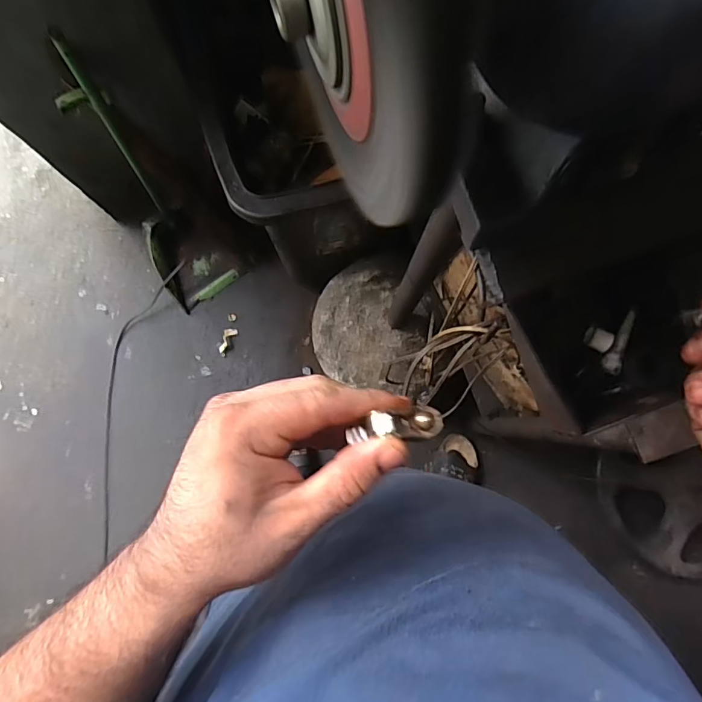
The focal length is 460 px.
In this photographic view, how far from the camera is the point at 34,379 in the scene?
4.763 ft

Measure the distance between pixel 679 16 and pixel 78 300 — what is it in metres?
1.639

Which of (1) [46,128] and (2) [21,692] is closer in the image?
(2) [21,692]

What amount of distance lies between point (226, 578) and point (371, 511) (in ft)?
0.401

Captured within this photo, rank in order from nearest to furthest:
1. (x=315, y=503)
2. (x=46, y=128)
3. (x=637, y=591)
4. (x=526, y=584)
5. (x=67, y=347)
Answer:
(x=315, y=503), (x=526, y=584), (x=46, y=128), (x=637, y=591), (x=67, y=347)

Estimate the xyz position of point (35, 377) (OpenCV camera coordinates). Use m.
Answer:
(-0.993, 0.083, 1.451)

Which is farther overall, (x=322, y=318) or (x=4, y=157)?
(x=4, y=157)

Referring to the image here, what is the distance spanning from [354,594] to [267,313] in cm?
119.9

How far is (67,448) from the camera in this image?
1.427 m

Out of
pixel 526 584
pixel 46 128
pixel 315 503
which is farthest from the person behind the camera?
pixel 46 128

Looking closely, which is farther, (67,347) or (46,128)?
(67,347)

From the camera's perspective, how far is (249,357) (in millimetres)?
1385

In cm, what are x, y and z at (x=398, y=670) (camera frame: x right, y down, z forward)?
(2.1, 13.9, 20.0)

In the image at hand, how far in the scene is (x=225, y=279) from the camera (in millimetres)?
1401

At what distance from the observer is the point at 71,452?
1412 millimetres

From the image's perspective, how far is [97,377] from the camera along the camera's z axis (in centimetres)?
142.3

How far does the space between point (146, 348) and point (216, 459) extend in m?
1.353

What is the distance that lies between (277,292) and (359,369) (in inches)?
16.42

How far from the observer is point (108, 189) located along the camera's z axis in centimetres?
131.6

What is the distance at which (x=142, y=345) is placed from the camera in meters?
1.425

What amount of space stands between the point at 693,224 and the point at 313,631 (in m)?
0.318

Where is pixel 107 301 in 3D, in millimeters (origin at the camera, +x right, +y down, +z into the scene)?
(-761, -154, 1439)

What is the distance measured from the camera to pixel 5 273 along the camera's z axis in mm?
1522
